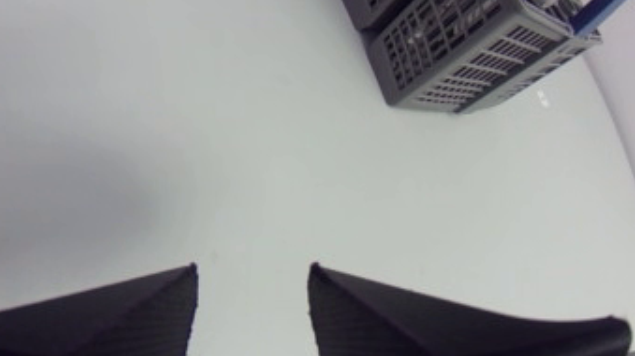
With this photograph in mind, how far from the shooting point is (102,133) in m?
0.179

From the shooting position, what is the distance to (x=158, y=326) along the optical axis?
0.078 metres

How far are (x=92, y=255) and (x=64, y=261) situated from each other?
0.042 ft

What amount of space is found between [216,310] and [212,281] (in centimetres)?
1.3

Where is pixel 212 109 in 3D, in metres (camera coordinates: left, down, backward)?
(0.054, -0.035, -0.214)

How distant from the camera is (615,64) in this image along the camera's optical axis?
0.555 metres

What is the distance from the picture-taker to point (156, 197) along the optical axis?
0.601 ft

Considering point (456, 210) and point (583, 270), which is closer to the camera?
point (456, 210)

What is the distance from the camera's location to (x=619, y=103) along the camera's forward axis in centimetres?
56.3

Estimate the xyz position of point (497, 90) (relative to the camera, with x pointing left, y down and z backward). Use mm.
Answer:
(-127, -59, -276)

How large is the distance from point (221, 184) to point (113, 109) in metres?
0.065

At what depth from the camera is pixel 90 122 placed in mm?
178

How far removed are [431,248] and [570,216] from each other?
8.53 inches

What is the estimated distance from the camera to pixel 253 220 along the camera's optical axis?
0.670 feet

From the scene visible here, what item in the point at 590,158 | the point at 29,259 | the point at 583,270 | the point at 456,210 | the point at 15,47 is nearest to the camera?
the point at 29,259

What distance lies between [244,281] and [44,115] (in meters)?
0.123

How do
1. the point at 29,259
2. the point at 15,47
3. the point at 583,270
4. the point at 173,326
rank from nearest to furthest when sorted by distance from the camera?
the point at 173,326 < the point at 29,259 < the point at 15,47 < the point at 583,270

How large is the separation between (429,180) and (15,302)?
24.6 centimetres

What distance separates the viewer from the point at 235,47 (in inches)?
9.26

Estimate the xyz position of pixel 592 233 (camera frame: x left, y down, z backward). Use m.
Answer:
(-0.304, 0.062, -0.394)

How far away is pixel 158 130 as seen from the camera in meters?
0.194

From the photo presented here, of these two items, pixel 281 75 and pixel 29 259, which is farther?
pixel 281 75
